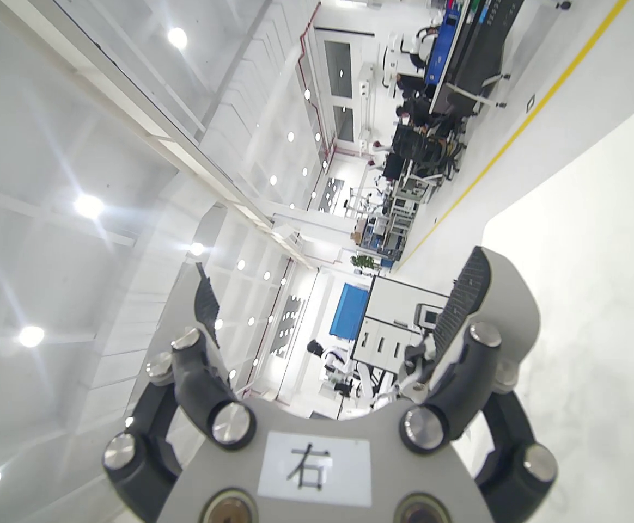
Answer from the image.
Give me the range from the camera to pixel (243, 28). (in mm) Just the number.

4598

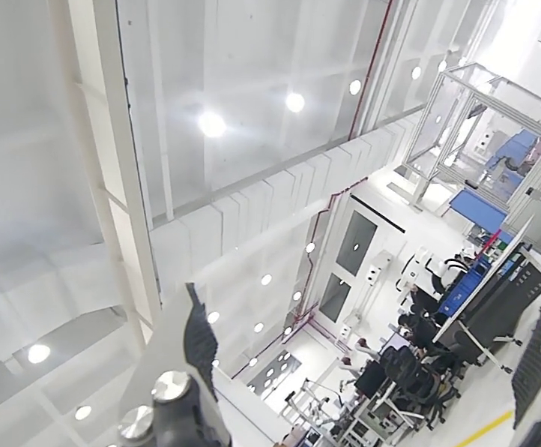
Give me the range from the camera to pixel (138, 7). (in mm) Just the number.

3198

